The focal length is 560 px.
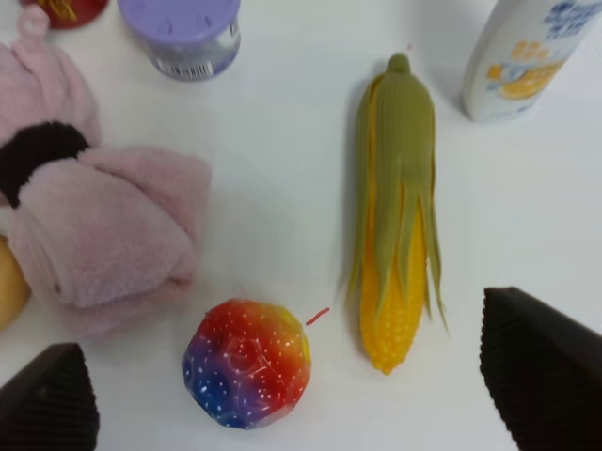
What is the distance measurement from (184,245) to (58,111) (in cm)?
12.6

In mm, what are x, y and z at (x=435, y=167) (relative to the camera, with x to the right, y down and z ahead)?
(88, -40, 364)

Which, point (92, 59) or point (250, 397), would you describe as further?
point (92, 59)

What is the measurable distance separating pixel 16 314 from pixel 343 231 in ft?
0.64

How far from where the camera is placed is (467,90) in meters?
0.34

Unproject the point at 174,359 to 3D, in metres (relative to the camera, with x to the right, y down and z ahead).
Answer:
(-0.070, 0.074, 0.322)

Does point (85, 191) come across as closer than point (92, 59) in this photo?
Yes

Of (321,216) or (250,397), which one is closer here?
(250,397)

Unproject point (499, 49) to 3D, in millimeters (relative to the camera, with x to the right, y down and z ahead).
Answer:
(102, -92, 291)

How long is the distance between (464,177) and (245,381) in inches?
7.56

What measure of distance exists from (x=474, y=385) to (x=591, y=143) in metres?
0.18

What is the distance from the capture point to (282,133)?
37.4 centimetres

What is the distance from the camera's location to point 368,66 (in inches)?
15.33

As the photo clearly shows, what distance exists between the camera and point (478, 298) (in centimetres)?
33.4

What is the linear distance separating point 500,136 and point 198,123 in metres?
0.20

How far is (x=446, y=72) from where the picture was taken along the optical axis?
1.265ft

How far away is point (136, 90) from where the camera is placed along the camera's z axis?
1.269 feet

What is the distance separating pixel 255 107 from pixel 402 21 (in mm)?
122

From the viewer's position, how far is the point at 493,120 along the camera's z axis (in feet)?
1.19

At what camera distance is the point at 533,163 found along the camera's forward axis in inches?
14.35

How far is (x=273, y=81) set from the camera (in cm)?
38.8
